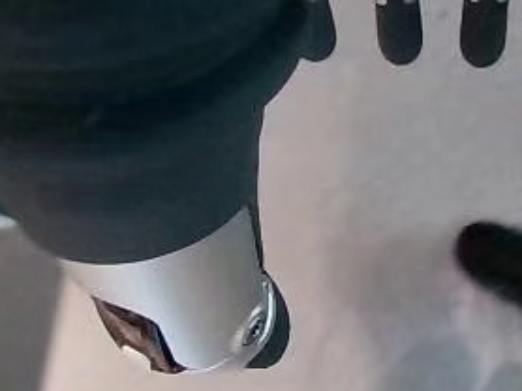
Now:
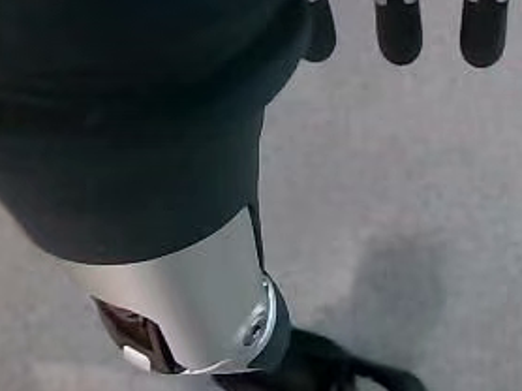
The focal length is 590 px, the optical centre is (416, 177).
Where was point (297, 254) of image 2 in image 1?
out of view
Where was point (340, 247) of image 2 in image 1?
out of view
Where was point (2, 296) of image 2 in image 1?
[301, 167]
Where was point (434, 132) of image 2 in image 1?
out of view
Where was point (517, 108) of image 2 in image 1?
out of view
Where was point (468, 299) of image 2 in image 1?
out of view
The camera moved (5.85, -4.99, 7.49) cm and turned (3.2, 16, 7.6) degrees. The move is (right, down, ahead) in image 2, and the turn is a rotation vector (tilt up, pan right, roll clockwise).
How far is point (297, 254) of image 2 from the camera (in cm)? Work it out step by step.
Match in image 1: out of view, so can't triangulate
Estimated depth ~ 56.6 cm
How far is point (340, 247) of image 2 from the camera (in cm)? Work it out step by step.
Match in image 1: out of view, so can't triangulate
Estimated depth ~ 57.4 cm
